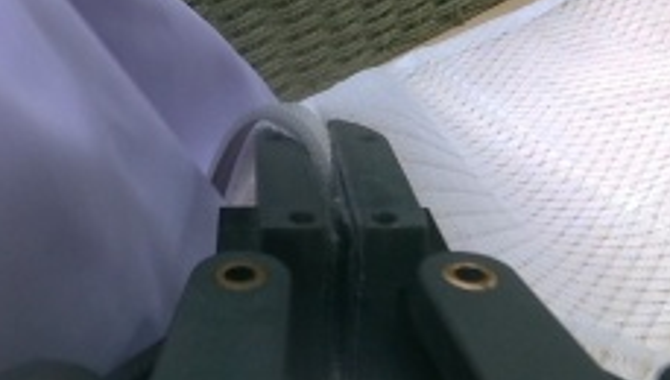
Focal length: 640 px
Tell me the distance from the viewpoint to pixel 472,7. 37.7 cm.
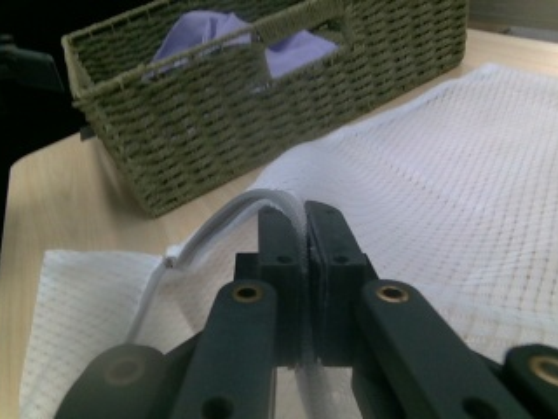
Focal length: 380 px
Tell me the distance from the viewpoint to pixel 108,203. 36.8 cm.
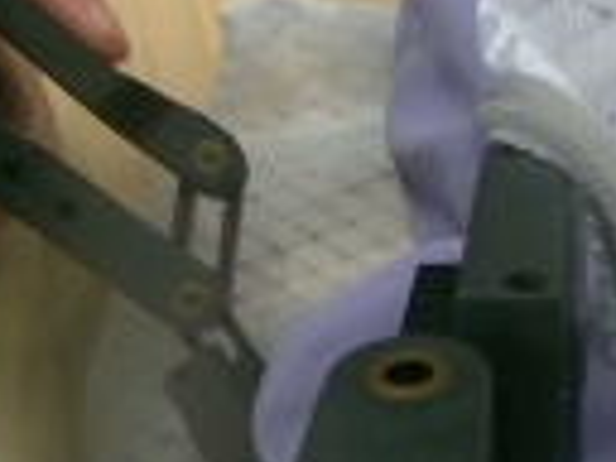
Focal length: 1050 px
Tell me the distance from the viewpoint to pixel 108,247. 17.4 cm.
